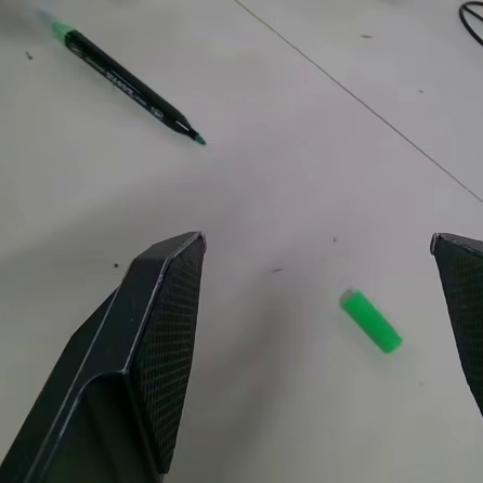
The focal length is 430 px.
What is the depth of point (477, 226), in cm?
30.7
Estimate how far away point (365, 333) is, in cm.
21.9
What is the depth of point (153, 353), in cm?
6.4
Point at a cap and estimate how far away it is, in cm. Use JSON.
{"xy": [370, 322], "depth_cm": 21.9}
